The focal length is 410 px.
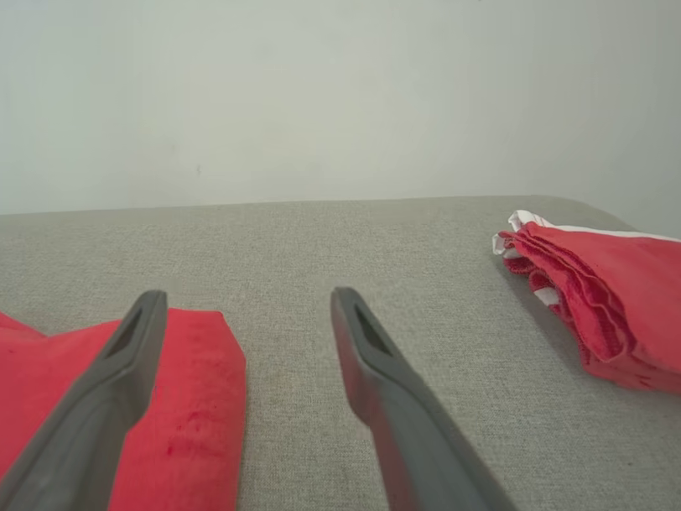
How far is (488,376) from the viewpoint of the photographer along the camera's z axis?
24.2 cm

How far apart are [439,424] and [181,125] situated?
0.60 metres

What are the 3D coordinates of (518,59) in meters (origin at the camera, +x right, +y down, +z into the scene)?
(0.223, -0.249, 0.588)

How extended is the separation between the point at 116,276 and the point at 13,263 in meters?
0.11

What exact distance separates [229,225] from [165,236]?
63 millimetres

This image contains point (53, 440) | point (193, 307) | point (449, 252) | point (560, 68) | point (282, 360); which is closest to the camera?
point (53, 440)

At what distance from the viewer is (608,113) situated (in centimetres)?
63.0

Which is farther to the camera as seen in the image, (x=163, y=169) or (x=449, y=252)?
(x=163, y=169)

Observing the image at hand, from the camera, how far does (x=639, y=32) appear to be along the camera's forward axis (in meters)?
0.59

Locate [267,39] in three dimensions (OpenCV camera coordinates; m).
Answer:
(-0.095, -0.280, 0.543)

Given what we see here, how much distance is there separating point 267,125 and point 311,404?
0.47 m

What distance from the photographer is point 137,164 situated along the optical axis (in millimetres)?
593

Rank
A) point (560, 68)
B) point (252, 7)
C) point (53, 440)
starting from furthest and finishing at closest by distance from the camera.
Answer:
point (560, 68), point (252, 7), point (53, 440)

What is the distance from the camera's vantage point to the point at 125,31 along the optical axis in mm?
517

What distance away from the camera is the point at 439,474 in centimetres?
6.4

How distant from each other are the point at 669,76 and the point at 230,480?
0.73 metres

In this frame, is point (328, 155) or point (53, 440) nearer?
point (53, 440)

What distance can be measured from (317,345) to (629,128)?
0.61 m

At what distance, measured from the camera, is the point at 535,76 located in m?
0.60

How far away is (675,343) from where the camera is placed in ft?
0.72

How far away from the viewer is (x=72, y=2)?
0.49 meters

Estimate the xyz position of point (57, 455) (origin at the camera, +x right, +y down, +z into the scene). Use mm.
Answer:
(-43, 31, 54)
